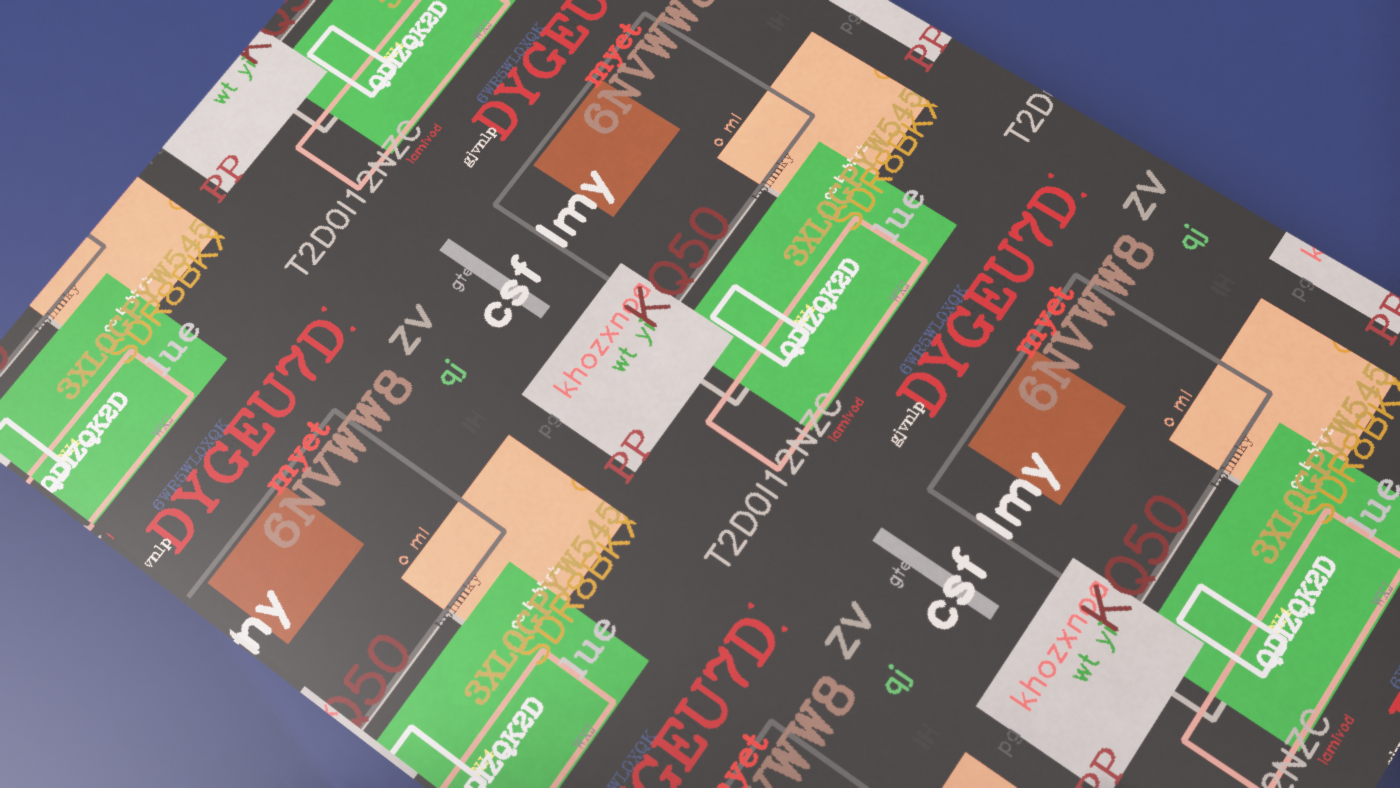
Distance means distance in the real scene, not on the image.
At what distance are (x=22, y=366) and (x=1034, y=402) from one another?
0.451 ft

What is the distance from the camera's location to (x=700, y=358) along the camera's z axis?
20.8 cm

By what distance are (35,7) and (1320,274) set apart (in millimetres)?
196

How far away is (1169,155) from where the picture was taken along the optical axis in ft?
0.742

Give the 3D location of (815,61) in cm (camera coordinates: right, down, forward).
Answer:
(1.6, -4.7, 21.9)

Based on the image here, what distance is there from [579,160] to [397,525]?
0.056m

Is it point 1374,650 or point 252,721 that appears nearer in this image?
point 1374,650

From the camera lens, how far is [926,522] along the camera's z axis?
200mm

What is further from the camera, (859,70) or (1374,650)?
(859,70)

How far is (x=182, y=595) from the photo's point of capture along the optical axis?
20.5 centimetres

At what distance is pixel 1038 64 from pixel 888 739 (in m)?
0.103

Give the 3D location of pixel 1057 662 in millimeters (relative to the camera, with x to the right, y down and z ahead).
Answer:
(45, 33, 194)

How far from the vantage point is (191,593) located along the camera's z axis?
0.204 meters

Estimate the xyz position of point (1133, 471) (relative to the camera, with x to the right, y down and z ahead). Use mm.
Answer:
(56, 10, 200)

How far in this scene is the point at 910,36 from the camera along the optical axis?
219 mm

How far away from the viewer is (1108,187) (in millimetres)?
211

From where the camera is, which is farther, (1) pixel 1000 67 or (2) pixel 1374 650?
(1) pixel 1000 67

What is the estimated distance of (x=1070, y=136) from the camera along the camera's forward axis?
0.700ft

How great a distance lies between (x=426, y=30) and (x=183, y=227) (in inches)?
1.75

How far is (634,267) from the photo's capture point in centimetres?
21.2

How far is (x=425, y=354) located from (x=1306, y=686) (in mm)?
121
